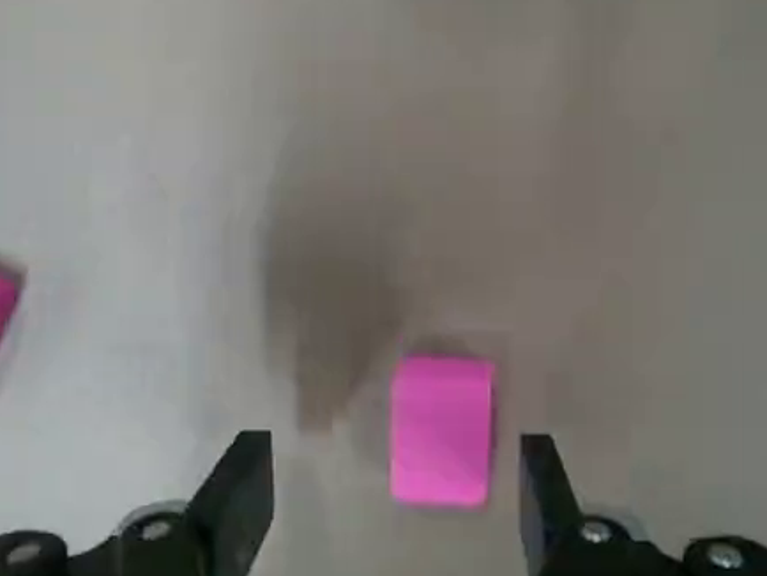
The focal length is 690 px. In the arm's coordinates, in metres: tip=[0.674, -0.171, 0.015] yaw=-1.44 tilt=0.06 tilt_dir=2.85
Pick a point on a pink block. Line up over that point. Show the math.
Pink block: pixel (440, 393)
Going straight down, the gripper lands at: (398, 461)
Error right in the image ≈ 0.010 m
Error up in the image ≈ 0.017 m
Image right, in the arm's axes = (cos(yaw), sin(yaw)) = (cos(-1.44), sin(-1.44)) = (0.130, -0.991)
Image up, in the arm's axes = (-sin(yaw), cos(yaw)) = (0.991, 0.130)
Move = error right × image right + error up × image up = 0.010 × (0.130, -0.991) + 0.017 × (0.991, 0.130) = (0.018, -0.008) m
Target = tip + move = (0.674, -0.171) + (0.018, -0.008) = (0.692, -0.179) m
Distance to move = √(0.018² + (-0.008)²) = 0.01970 m
Lined up already (within 0.02 m)? 0.01970 < 0.02, so yes
